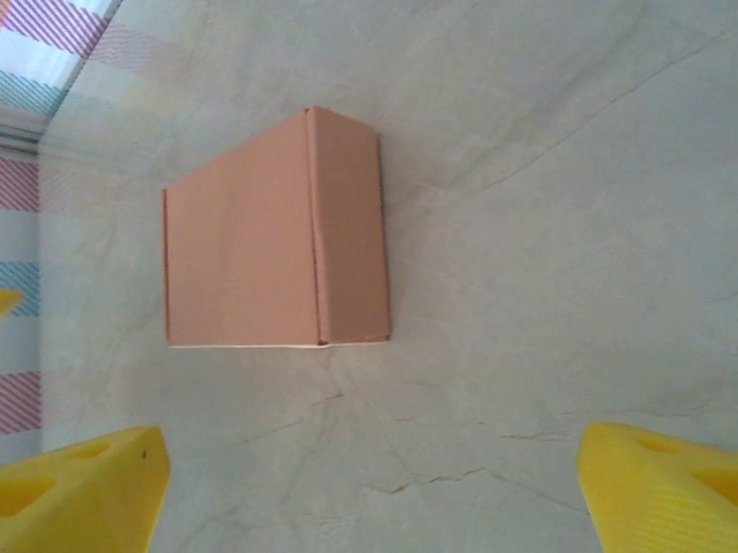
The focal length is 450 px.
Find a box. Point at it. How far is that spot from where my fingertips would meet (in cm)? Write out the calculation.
Where the fingertips would meet: pixel (370, 448), depth ≈ 9.3 cm
Box: pixel (275, 262), depth ≈ 20.6 cm
Forward = object depth - fingertip depth = 20.6 - 9.3 = 11.3 cm
Right of the fingertips ≈ -4.2 cm
Down from the fingertips ≈ -4.2 cm
Distance = √(forward² + right² + down²) = √(11.3² + (-4.2)² + (-4.2)²) = 12.8 cm
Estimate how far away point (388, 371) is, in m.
0.213
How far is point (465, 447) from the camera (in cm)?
18.4
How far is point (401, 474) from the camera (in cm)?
20.5
